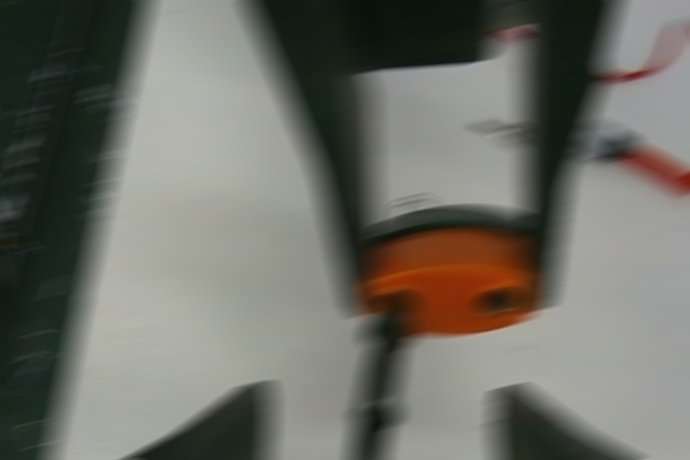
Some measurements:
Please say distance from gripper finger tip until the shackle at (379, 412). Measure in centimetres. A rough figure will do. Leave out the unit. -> 2
